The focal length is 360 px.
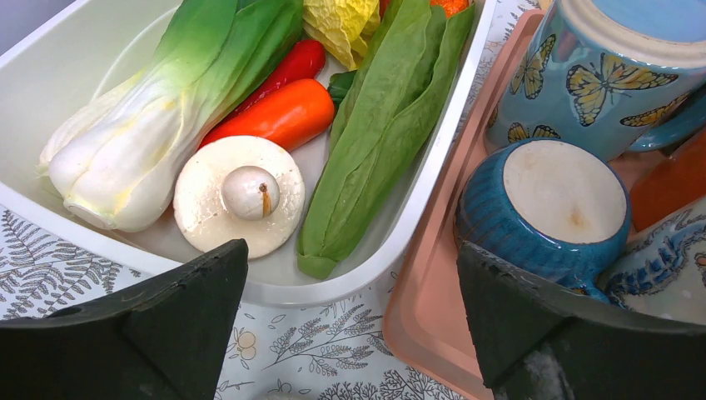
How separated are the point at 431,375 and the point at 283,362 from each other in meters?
0.085

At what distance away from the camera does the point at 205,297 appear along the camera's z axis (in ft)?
0.355

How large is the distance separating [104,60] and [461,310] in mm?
315

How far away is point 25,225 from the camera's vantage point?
249 mm

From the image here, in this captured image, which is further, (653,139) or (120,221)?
(653,139)

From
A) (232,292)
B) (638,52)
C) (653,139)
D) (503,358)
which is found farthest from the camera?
(653,139)

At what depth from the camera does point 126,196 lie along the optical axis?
189mm

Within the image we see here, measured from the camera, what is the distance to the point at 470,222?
0.635ft

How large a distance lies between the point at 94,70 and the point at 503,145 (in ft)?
1.013

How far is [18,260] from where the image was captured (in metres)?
0.237

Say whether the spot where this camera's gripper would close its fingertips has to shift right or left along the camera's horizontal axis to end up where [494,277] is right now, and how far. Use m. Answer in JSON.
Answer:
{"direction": "right", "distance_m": 0.045}

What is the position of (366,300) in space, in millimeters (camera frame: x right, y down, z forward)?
(8, 61, 227)

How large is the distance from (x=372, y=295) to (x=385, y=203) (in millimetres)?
60

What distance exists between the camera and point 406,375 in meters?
0.205

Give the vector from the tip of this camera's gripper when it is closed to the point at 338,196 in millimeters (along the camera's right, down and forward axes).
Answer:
(-8, -23, 68)

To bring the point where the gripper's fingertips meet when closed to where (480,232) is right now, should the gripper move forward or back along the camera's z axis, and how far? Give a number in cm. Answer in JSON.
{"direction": "forward", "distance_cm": 3.8}

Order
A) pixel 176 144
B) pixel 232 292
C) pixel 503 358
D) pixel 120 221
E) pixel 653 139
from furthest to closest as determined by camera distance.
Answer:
pixel 653 139
pixel 176 144
pixel 120 221
pixel 232 292
pixel 503 358

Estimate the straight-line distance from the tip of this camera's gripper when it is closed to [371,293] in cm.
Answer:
9.0

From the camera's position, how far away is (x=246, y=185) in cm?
17.5

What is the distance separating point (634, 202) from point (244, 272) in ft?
0.843

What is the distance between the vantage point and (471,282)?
5.12 inches

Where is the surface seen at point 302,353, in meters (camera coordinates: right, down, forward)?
(-0.031, 0.088, 0.210)

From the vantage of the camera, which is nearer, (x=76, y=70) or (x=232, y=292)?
(x=232, y=292)

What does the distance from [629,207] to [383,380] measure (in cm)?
15.8

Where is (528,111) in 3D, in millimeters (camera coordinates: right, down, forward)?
(108, -57, 220)

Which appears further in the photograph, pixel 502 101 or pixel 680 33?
pixel 502 101

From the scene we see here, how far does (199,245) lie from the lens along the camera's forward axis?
211 mm
